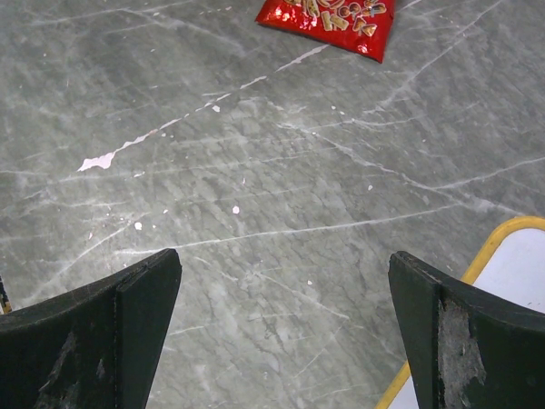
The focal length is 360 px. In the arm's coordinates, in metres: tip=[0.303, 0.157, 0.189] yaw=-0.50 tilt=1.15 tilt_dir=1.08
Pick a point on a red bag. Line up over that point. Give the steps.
Red bag: pixel (356, 24)
Where the gripper would land: (298, 284)
Error right in the image ≈ 0.061 m
Error up in the image ≈ 0.264 m
Image right, in the arm's axes = (cos(yaw), sin(yaw)) = (cos(-0.50), sin(-0.50)) = (0.878, -0.479)
Image up, in the arm's axes = (-sin(yaw), cos(yaw)) = (0.479, 0.878)
Move = error right × image right + error up × image up = 0.061 × (0.878, -0.479) + 0.264 × (0.479, 0.878) = (0.180, 0.203) m
Goal = tip + move = (0.303, 0.157) + (0.180, 0.203) = (0.483, 0.360) m
Distance to move = √(0.180² + 0.203²) = 0.271 m
Already lined up (within 0.02 m)? 0.271 ≥ 0.02, so no
